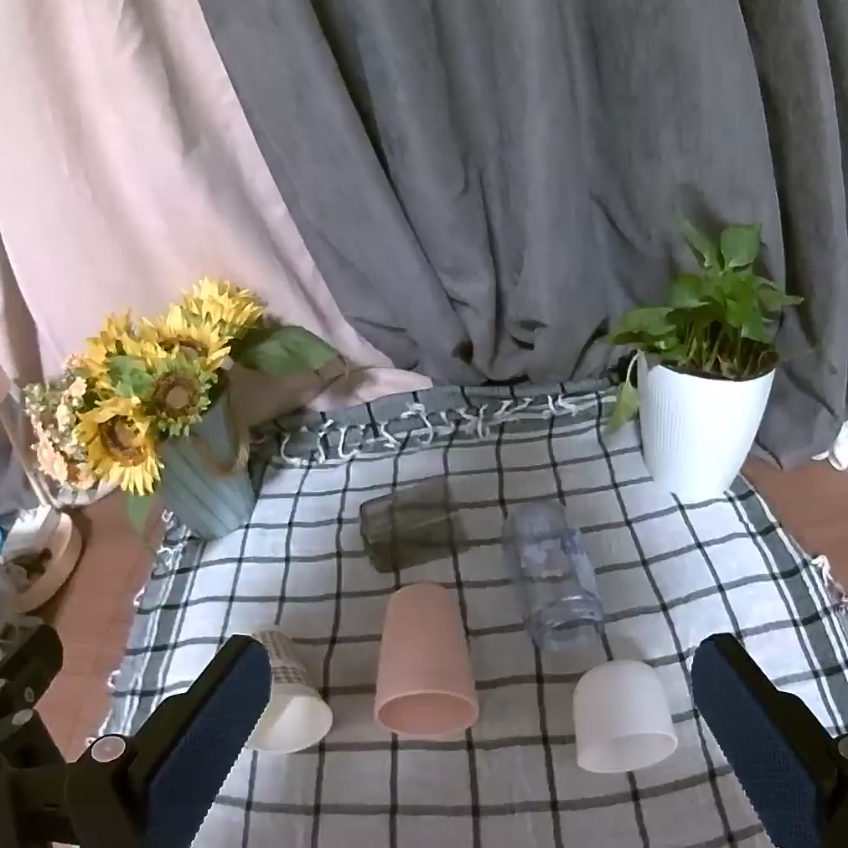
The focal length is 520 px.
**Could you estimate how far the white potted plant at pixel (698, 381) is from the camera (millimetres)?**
Roughly 414 mm.

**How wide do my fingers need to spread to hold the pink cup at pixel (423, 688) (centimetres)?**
Roughly 6.6 cm.

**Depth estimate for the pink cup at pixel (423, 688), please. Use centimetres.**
Close to 32.3 cm.

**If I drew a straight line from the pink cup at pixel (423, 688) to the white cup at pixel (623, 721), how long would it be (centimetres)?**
I'd say 13.3 cm.

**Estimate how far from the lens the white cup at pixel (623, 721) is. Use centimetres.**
About 29.5 cm from the camera.

